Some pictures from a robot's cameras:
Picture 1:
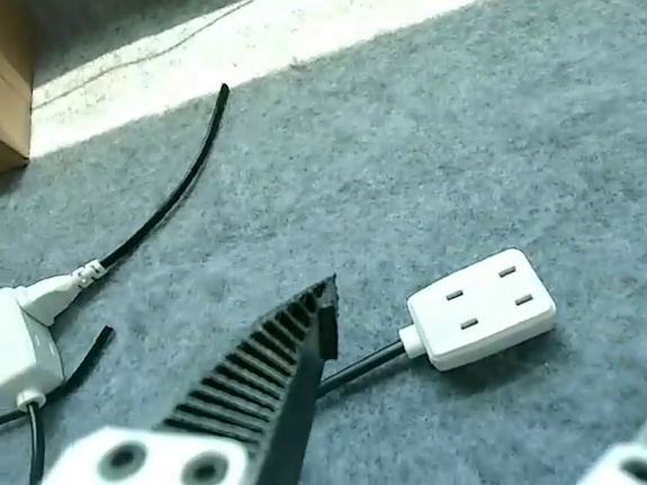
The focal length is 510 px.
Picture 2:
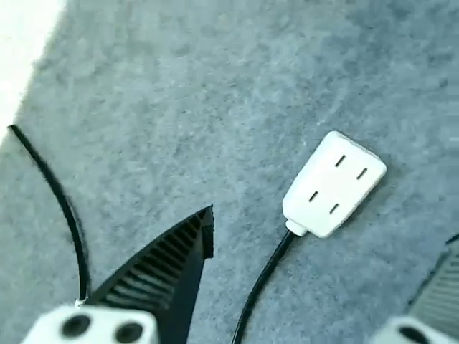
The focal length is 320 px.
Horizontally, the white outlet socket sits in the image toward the right.
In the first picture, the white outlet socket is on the right.
